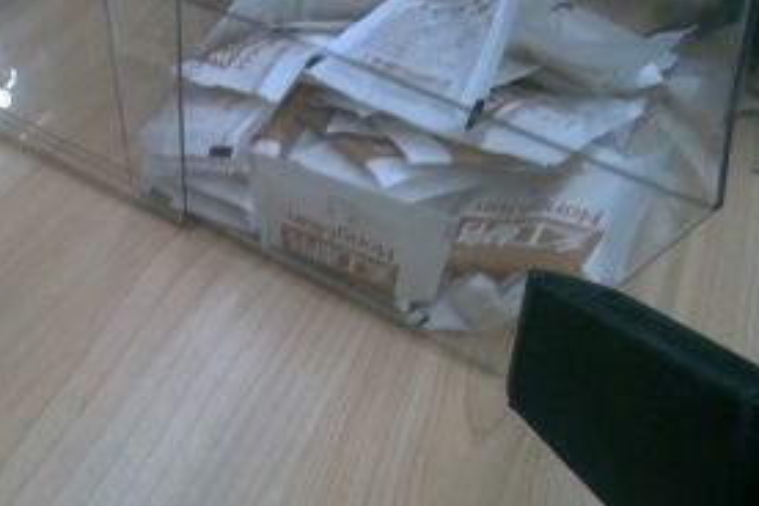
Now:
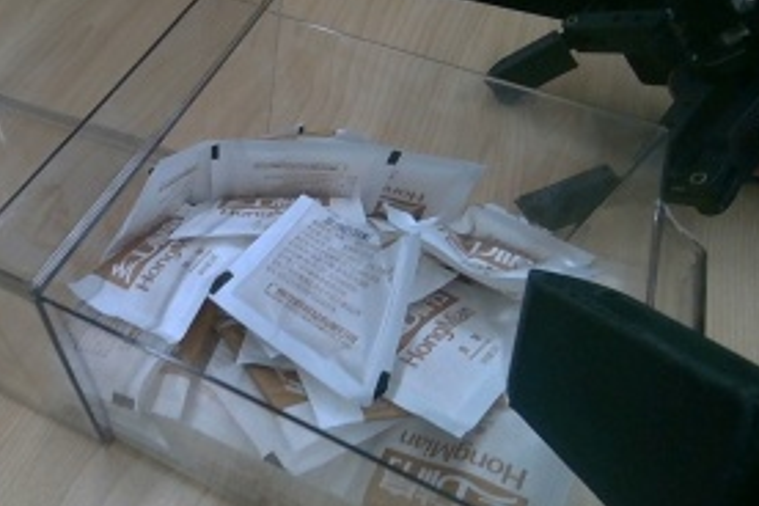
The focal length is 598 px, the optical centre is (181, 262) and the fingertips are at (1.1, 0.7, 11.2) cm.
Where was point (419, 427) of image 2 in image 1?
[495, 195]
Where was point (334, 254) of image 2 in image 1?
[429, 28]
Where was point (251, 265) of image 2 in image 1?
[347, 44]
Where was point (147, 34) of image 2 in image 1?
out of view
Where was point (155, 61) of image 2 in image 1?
out of view
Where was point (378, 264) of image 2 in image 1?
[475, 22]
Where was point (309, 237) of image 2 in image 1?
[404, 20]
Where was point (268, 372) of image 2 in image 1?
[356, 140]
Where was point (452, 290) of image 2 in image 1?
[534, 81]
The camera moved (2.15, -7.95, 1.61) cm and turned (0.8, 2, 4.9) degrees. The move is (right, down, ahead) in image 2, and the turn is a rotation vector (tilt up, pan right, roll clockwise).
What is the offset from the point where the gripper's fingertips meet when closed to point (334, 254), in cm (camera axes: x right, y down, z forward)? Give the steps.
Match in image 1: (429, 28)
Lens distortion: small
Without the rotation = (429, 28) rotated by (-0.8, -2, -4.9) degrees = (384, 22)
Shift in y = 22 - 254 = -232 px
Pixels from centre = 22 - 262 = -240 px
Depth = (focal length · move down - pixels from centre · move ahead) / shift = (598 · (-7.95) - (-240) · 1.61) / (-232) = (-4754.1 - (-386.4)) / (-232) = -4367.7 / (-232) = 18.8 cm
Right of the camera = (x - centre x) · depth / focal length = (334 - 181) · 18.8 / 598 = 4.8 cm
Down from the camera = (y - centre y) · depth / focal length = (254 - 262) · 18.8 / 598 = -0.3 cm
Offset = (right, down, depth) - fingertips = (4.8, -0.3, 18.8) - (1.1, 0.7, 11.2) = (3.7, -1.0, 7.6) cm
Is that point where the fingertips would close? no
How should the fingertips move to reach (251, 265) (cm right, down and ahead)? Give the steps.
Match in image 1: (347, 44)
Lens distortion: small
Without the rotation = (347, 44) rotated by (-0.8, -2, -4.9) degrees = (305, 43)
Shift in y = 43 - 265 = -222 px
Pixels from centre = 43 - 262 = -219 px
Depth = (focal length · move down - pixels from centre · move ahead) / shift = (598 · (-7.95) - (-219) · 1.61) / (-222) = (-4754.1 - (-352.59)) / (-222) = -4401.51 / (-222) = 19.8 cm
Right of the camera = (x - centre x) · depth / focal length = (251 - 181) · 19.8 / 598 = 2.3 cm
Down from the camera = (y - centre y) · depth / focal length = (265 - 262) · 19.8 / 598 = 0.1 cm
Offset = (right, down, depth) - fingertips = (2.3, 0.1, 19.8) - (1.1, 0.7, 11.2) = (1.2, -0.6, 8.6) cm
Is that point where the fingertips would close? no
